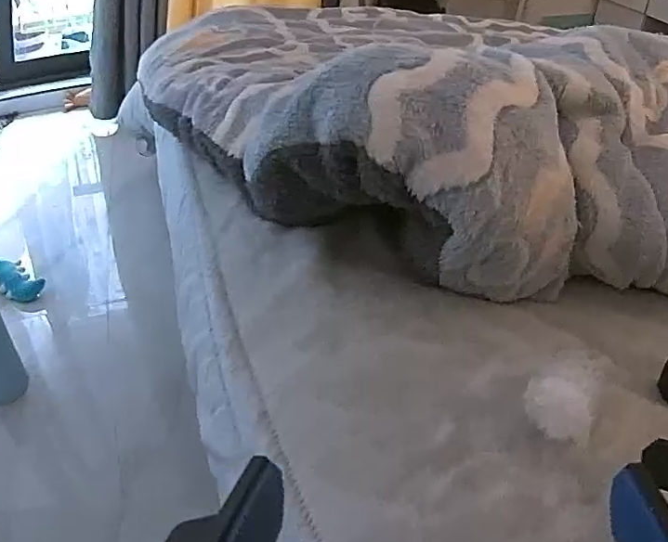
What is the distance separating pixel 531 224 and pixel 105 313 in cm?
88.3

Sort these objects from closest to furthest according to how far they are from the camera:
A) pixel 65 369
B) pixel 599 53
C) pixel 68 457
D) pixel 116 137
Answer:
pixel 599 53 → pixel 68 457 → pixel 65 369 → pixel 116 137

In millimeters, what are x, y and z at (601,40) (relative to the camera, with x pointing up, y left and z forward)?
(207, -221, 427)

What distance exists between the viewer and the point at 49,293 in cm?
103.9

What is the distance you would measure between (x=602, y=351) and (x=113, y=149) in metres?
1.558

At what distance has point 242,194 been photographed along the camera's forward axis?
48.3 cm

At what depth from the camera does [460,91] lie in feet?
0.975

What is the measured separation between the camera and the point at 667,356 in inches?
13.61

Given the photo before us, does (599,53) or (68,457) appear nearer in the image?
(599,53)

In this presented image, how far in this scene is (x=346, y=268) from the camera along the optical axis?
1.258ft

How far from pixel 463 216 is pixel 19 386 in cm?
82.4

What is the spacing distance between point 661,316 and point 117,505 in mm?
690

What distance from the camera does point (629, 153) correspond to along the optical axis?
1.220 ft

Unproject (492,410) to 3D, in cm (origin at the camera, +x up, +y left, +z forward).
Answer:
(-7.3, -8.2, 28.2)

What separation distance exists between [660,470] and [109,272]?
1108 millimetres

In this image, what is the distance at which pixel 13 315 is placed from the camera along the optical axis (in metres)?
0.984

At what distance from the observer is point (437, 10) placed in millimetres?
1814

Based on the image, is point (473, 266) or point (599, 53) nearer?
point (473, 266)

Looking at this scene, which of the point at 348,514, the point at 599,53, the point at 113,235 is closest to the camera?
the point at 348,514

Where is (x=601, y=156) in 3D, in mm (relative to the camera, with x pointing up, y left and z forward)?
(82, -178, 352)

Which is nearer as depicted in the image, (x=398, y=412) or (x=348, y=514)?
(x=348, y=514)

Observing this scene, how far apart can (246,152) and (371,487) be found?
25.8 centimetres

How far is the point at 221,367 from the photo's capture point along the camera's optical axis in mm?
404
